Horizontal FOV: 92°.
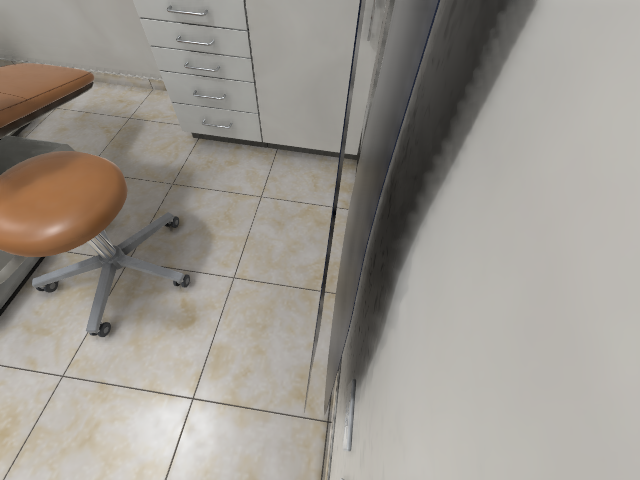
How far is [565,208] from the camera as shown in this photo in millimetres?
127

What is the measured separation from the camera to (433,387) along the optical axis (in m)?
0.237

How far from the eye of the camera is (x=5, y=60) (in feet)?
6.602

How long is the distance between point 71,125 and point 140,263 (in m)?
1.221

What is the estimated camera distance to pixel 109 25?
1744mm

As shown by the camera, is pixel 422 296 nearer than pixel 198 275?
Yes

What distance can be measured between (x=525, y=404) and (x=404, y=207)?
1.058 feet

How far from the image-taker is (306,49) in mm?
1223

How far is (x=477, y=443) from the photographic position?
166mm

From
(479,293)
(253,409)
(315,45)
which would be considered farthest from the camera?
(315,45)

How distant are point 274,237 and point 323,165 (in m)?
0.541

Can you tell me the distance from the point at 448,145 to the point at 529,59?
115 millimetres

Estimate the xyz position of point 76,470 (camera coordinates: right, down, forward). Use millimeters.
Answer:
(-728, 689, 924)

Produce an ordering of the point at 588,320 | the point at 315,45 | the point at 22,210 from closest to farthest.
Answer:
the point at 588,320 → the point at 22,210 → the point at 315,45

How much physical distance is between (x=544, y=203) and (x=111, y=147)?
2.063m

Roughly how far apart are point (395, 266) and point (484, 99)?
254mm

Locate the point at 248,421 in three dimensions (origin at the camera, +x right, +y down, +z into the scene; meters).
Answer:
(-0.235, 0.596, 1.016)

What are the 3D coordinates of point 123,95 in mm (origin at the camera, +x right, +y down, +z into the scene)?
(-1256, -924, 1976)

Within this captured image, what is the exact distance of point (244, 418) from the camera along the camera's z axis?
1020 millimetres

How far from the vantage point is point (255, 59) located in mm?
1284

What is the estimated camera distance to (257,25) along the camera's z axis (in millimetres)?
1178

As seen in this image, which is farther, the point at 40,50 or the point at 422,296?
the point at 40,50

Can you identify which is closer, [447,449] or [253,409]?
[447,449]
